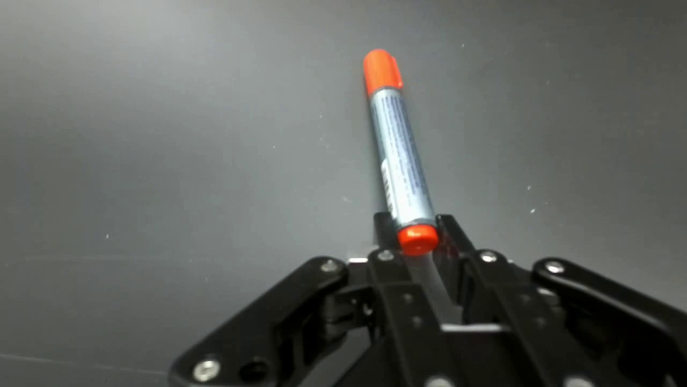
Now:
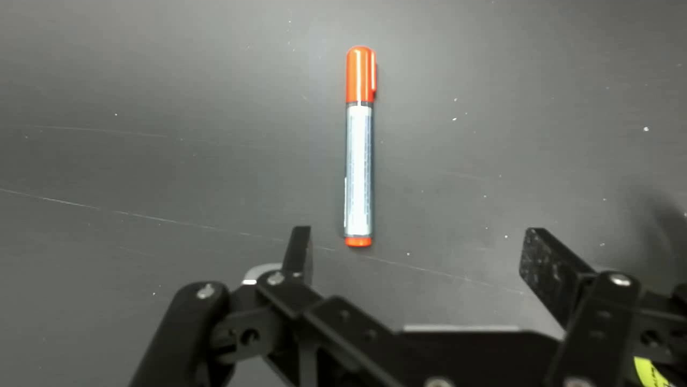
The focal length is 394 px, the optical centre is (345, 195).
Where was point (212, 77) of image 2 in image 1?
[230, 185]
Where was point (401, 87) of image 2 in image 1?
[460, 180]
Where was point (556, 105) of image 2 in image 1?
[651, 187]
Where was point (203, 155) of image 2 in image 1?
[217, 280]
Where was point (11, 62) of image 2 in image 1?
out of view
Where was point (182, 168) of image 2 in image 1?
[189, 300]
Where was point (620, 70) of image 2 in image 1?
out of view
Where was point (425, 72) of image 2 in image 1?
[486, 160]
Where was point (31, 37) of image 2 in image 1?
[14, 155]
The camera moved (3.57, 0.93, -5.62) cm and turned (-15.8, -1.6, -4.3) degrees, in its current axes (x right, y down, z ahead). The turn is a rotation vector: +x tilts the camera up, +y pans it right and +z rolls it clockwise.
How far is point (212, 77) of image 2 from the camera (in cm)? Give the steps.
Match in image 1: (230, 185)
Lens distortion: small
Without the rotation = (230, 185) rotated by (15.8, 1.6, 4.3) degrees = (242, 64)
Parallax in x = 242 - 212 = 30 px
Pixels from centre = 242 - 345 = -103 px
Depth = (focal length · move right - pixels from centre · move ahead) / parallax = (394 · 3.57 - (-103) · (-5.62)) / 30 = (1406.58 - 578.86) / 30 = 827.72 / 30 = 27.6 cm
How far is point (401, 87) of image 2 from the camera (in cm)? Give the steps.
Match in image 1: (460, 180)
Lens distortion: small
Without the rotation = (460, 180) rotated by (15.8, 1.6, 4.3) degrees = (483, 76)
Parallax in x = 483 - 401 = 82 px
Pixels from centre = 483 - 345 = 138 px
Depth = (focal length · move right - pixels from centre · move ahead) / parallax = (394 · 3.57 - 138 · (-5.62)) / 82 = (1406.58 - (-775.56)) / 82 = 2182.14 / 82 = 26.6 cm
